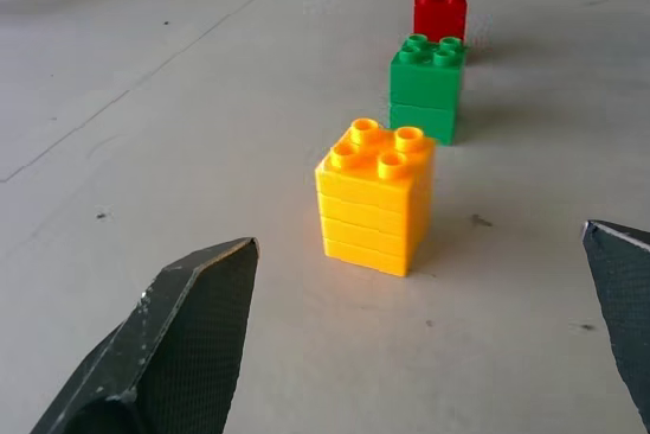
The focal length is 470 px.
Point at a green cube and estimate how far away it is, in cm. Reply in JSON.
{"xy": [424, 69], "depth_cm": 20.4}
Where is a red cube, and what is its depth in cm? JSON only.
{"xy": [441, 8], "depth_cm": 26.8}
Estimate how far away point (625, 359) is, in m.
0.084
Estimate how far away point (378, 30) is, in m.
0.310
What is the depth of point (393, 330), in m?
0.137
